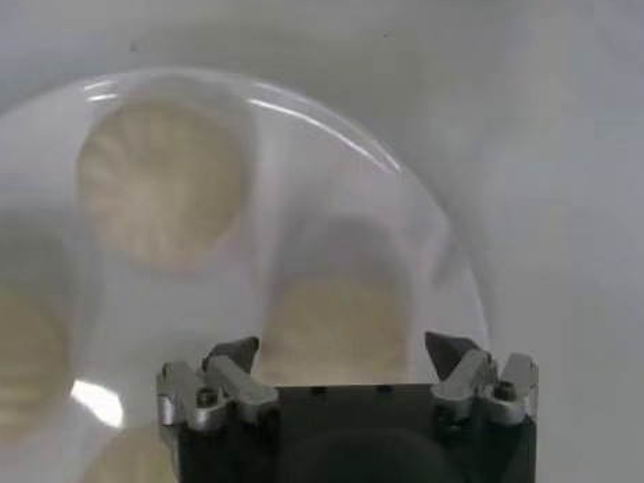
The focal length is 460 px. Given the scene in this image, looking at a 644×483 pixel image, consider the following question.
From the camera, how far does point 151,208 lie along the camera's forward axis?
25.2 cm

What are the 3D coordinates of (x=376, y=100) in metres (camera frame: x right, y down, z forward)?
(0.035, -0.090, 0.291)

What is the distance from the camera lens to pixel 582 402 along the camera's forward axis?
0.286 m

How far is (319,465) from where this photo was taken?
0.125 m

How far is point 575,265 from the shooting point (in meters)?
0.298

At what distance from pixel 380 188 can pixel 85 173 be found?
0.532ft

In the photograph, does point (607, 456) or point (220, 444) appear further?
point (607, 456)

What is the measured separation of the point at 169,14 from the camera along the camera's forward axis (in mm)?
278

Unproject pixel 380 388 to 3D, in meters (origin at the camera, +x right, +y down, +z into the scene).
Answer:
(0.021, 0.053, 0.165)

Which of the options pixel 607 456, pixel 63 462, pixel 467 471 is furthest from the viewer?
pixel 607 456

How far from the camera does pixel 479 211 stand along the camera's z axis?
0.959 feet

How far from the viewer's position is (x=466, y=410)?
150 mm

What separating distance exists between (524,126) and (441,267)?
11.9 cm

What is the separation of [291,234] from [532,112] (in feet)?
0.612

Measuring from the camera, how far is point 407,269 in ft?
0.890

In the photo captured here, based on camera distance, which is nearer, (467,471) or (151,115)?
(467,471)

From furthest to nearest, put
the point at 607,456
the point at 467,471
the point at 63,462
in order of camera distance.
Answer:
1. the point at 607,456
2. the point at 63,462
3. the point at 467,471

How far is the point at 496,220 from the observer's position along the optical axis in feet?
0.962

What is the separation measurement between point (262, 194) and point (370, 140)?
70 millimetres

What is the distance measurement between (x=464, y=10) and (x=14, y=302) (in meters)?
0.328

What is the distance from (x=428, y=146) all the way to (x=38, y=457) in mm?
281

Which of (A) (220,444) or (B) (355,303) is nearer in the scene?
(A) (220,444)

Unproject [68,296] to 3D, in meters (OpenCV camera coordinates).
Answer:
(-0.134, 0.029, 0.243)
